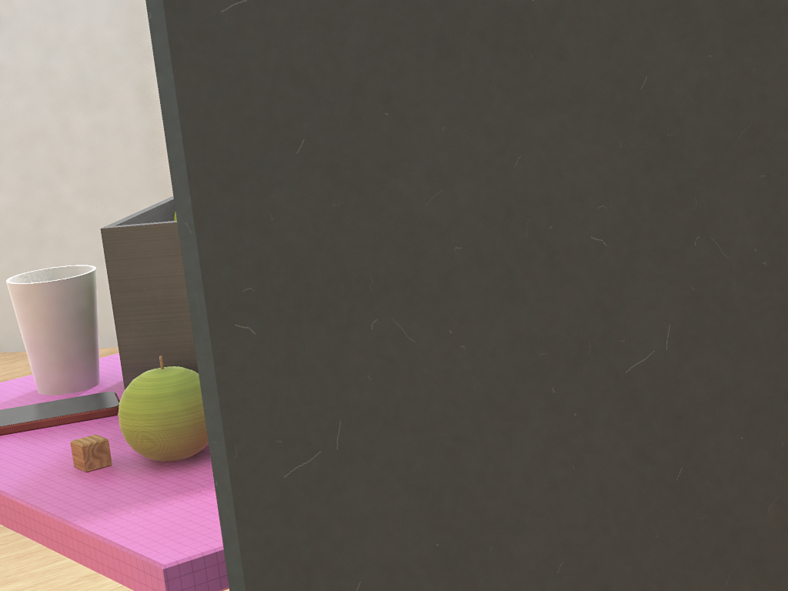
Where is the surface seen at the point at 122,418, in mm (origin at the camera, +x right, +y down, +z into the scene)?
(-208, 94, 1345)

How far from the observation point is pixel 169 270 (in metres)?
1.462

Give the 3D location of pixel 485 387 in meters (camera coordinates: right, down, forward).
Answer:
(0.058, 0.058, 1.096)

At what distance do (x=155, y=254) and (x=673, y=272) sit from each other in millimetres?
479

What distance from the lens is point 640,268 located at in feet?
3.816

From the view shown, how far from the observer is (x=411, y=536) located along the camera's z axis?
107.3 cm

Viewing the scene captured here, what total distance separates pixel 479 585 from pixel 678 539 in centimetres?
17.3

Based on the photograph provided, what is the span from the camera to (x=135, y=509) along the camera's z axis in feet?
4.104

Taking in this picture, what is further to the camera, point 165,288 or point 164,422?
point 165,288

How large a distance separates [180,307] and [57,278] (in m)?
0.267

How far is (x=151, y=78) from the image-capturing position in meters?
5.407

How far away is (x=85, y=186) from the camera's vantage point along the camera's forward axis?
5.557 metres

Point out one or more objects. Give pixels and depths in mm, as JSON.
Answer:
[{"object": "cup", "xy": [59, 326], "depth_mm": 1622}]

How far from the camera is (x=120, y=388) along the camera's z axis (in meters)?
1.639

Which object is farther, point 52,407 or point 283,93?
point 52,407

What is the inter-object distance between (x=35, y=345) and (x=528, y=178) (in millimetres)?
687

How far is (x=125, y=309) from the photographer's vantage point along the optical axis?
1.479 m

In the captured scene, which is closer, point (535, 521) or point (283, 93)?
point (283, 93)
